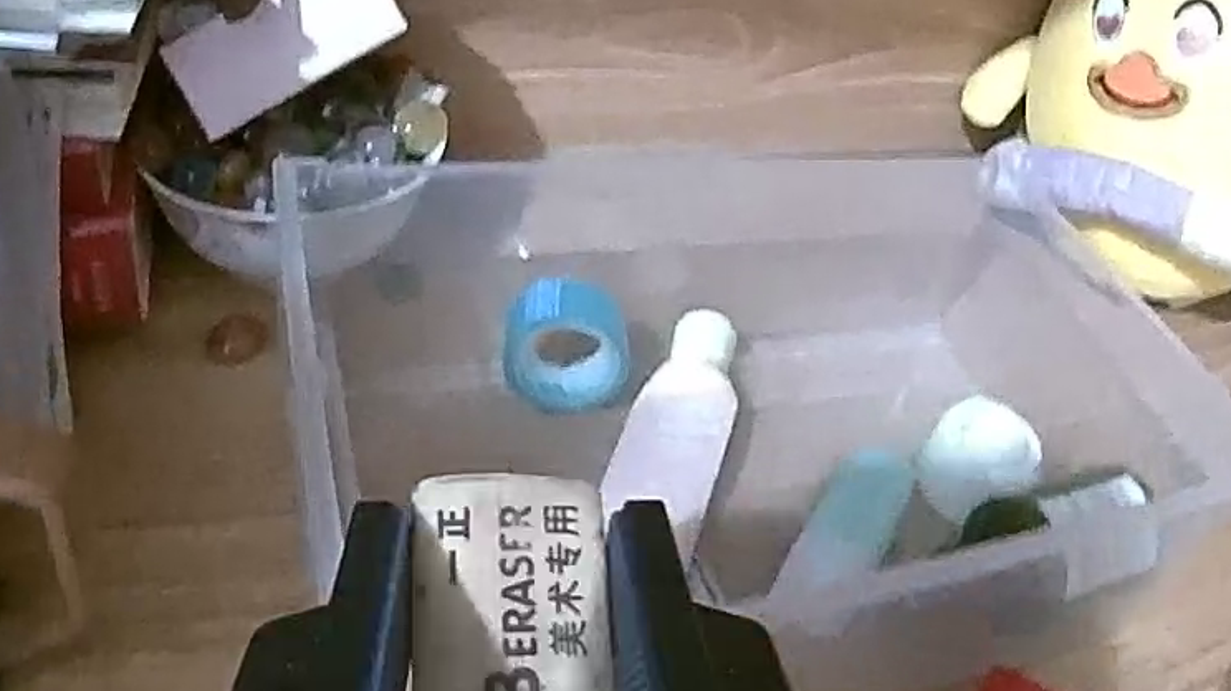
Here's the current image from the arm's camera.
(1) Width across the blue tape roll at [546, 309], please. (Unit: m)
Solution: Somewhere near 0.037 metres.
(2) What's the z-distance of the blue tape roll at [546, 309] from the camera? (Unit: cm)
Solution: Somewhere near 30.4 centimetres.
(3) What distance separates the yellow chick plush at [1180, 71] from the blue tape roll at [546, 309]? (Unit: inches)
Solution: I get 11.1 inches.
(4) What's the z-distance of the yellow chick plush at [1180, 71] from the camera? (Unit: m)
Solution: 0.349 metres, roughly.
